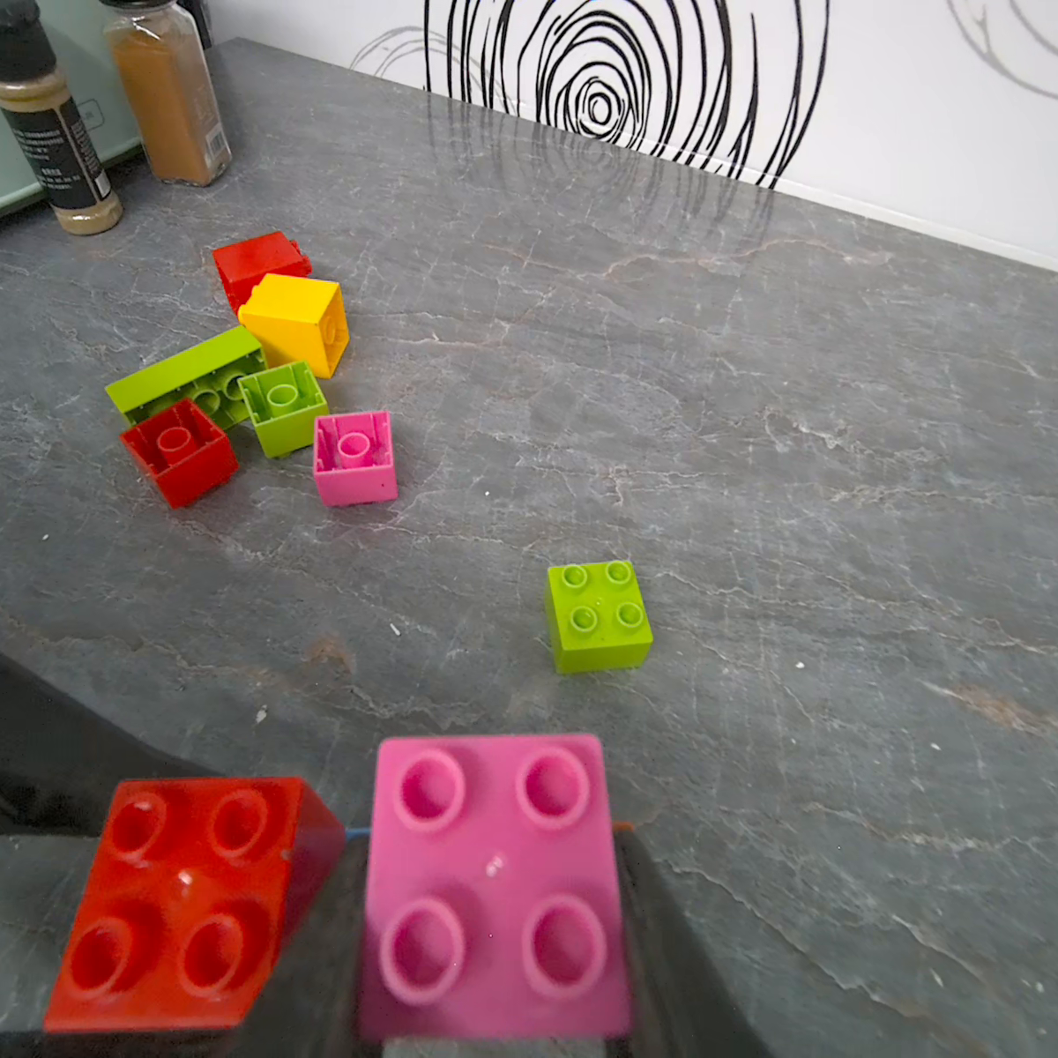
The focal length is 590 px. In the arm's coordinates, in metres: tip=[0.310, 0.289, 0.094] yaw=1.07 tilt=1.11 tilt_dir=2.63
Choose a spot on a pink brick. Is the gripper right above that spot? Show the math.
Pink brick: pixel (491, 879)
Going straight down, the gripper lands at: (492, 864)
Error right in the image ≈ 0.000 m
Error up in the image ≈ -0.006 m
Image right, in the arm's axes = (cos(yaw), sin(yaw)) = (cos(1.07), sin(1.07)) = (0.480, 0.877)
Image up, in the arm's axes = (-sin(yaw), cos(yaw)) = (-0.877, 0.480)
Move = error right * image right + error up * image up = 0.000 * (0.480, 0.877) + (-0.006) * (-0.877, 0.480) = (0.005, -0.003) m
Target = tip + move = (0.310, 0.289) + (0.005, -0.003) = (0.315, 0.286) m
Length of the move = sqrt(0.005^2 + (-0.003)^2) = 0.006 m
Lined up (within 0.02 m)? 0.006 < 0.02, so yes
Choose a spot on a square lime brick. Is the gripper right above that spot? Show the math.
Square lime brick: pixel (597, 614)
Going straight down, the gripper lands at: (492, 864)
Error right in the image ≈ 0.038 m
Error up in the image ≈ 0.086 m
Image right, in the arm's axes = (cos(yaw), sin(yaw)) = (cos(1.07), sin(1.07)) = (0.480, 0.877)
Image up, in the arm's axes = (-sin(yaw), cos(yaw)) = (-0.877, 0.480)
Move = error right * image right + error up * image up = 0.038 * (0.480, 0.877) + 0.086 * (-0.877, 0.480) = (-0.057, 0.075) m
Target = tip + move = (0.310, 0.289) + (-0.057, 0.075) = (0.253, 0.364) m
Length of the move = sqrt((-0.057)^2 + 0.075^2) = 0.094 m
Lined up (within 0.02 m)? 0.094 >= 0.02, so no
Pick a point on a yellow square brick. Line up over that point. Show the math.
Yellow square brick: pixel (291, 314)
Going straight down, the gripper lands at: (492, 864)
Error right in the image ≈ -0.095 m
Error up in the image ≈ 0.228 m
Image right, in the arm's axes = (cos(yaw), sin(yaw)) = (cos(1.07), sin(1.07)) = (0.480, 0.877)
Image up, in the arm's axes = (-sin(yaw), cos(yaw)) = (-0.877, 0.480)
Move = error right * image right + error up * image up = -0.095 * (0.480, 0.877) + 0.228 * (-0.877, 0.480) = (-0.246, 0.026) m
Target = tip + move = (0.310, 0.289) + (-0.246, 0.026) = (0.064, 0.315) m
Length of the move = sqrt((-0.246)^2 + 0.026^2) = 0.247 m
Lined up to begin with (within 0.02 m)? 0.247 >= 0.02, so no
